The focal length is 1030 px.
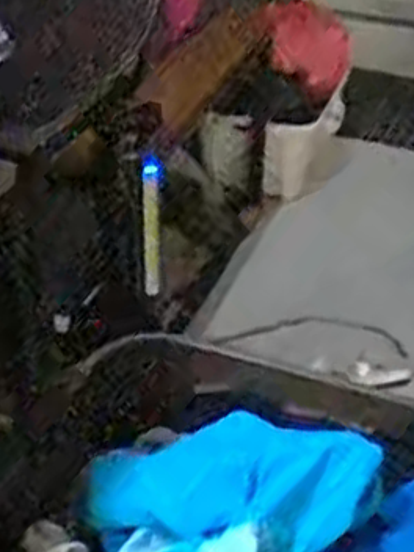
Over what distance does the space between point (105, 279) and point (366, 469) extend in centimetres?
98.8

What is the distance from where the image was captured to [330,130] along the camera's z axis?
286.8 cm

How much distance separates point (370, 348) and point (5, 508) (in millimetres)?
1446

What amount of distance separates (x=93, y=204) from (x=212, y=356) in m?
0.739

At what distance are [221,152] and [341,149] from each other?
1.061ft

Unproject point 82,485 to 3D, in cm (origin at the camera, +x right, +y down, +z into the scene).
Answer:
(-11.2, 18.8, 91.7)

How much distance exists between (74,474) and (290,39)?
177.6 cm

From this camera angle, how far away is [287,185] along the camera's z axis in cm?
287.5

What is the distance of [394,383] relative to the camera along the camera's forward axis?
2.206 meters

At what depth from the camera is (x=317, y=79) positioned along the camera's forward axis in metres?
2.677

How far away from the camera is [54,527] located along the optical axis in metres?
0.886

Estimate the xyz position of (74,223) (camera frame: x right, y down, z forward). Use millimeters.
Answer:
(-226, -89, 1760)

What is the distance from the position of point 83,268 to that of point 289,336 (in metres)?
0.631

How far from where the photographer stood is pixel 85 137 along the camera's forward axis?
1.687 metres

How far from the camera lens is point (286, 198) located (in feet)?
9.496

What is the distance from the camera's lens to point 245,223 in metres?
2.950

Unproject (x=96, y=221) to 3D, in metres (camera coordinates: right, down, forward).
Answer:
(-0.189, -0.092, 1.768)

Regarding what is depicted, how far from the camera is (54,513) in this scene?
0.904 metres
